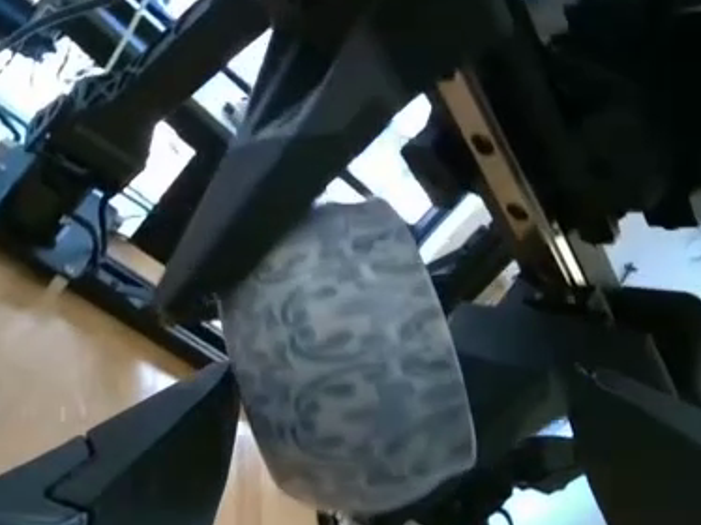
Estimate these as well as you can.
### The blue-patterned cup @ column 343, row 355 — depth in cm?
9.8

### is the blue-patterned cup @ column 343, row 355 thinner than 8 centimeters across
Yes.

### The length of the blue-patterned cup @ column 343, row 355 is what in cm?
5.3

